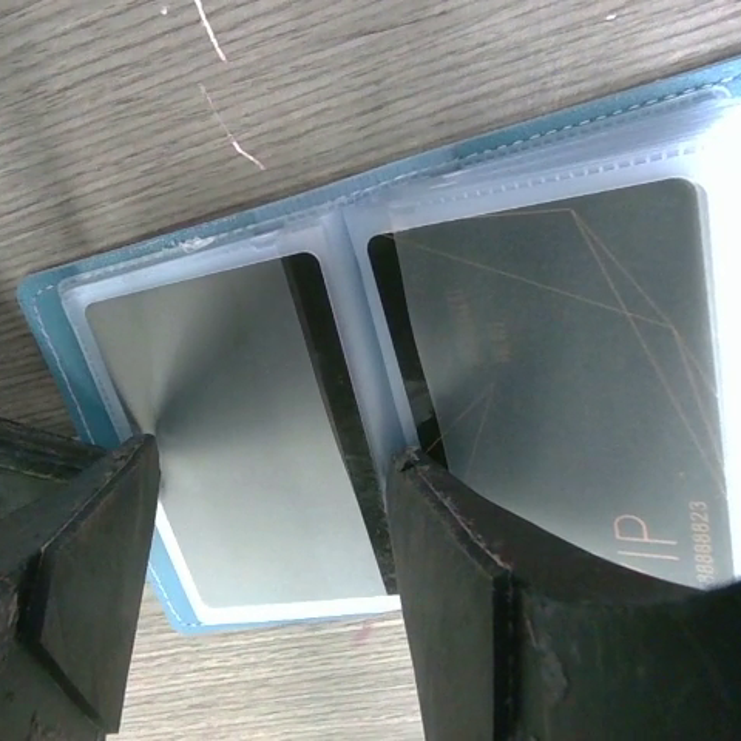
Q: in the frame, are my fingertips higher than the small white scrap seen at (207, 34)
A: no
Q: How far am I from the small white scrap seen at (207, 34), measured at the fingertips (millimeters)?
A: 88
